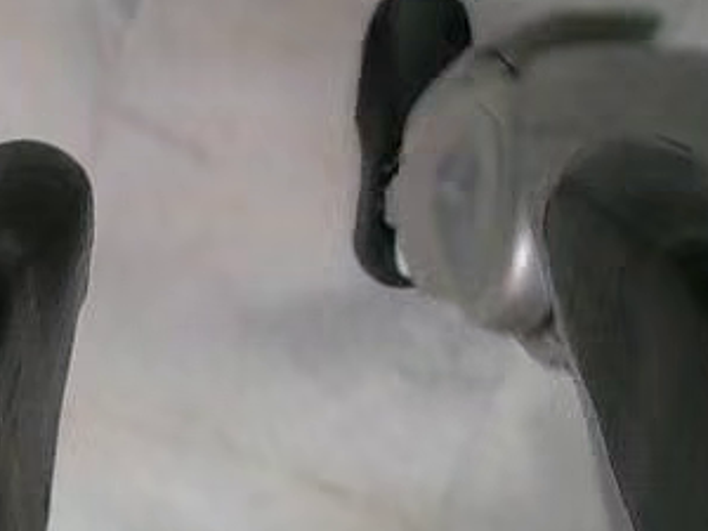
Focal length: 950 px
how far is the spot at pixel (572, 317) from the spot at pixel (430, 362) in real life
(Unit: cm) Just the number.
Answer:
53.5
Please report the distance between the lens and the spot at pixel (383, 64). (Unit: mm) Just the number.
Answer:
571
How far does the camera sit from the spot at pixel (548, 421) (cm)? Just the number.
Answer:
65.0
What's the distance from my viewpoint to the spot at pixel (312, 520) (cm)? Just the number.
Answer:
66.3
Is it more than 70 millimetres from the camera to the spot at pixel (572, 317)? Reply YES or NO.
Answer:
YES.
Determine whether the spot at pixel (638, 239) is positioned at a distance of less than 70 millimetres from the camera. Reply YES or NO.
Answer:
NO.
